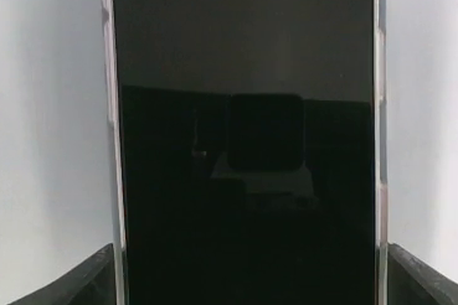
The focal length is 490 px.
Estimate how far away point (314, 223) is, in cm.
13.1
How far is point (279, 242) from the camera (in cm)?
13.0
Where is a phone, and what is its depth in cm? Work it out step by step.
Position in the image: (245, 30)
Edges: (113, 143), (383, 140)
Size in pixels = sqrt((383 - 113)**2 + (143 - 140)**2) = 270 px
True size ~ 7.2 cm
Distance from the camera = focal length * true size / size in pixels = 490 * 7.2 / 270 = 13.1 cm
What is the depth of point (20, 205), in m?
0.162
